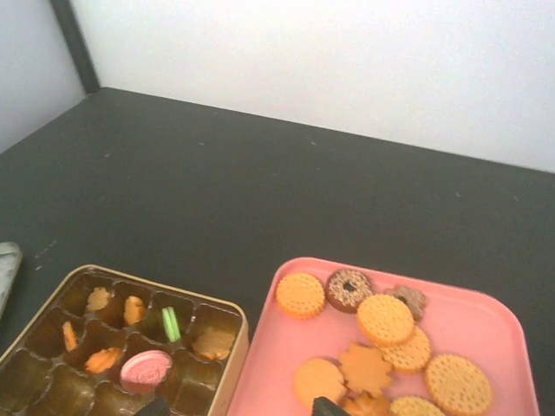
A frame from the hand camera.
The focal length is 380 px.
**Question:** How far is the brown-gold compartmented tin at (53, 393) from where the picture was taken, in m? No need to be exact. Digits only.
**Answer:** 0.29

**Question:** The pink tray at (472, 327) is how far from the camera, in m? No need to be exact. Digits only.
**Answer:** 0.33

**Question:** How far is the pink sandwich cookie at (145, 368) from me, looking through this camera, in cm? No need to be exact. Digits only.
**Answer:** 30

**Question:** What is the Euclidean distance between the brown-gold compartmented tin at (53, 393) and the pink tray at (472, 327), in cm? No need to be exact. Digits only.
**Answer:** 36

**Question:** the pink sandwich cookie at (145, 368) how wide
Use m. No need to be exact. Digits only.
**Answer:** 0.04

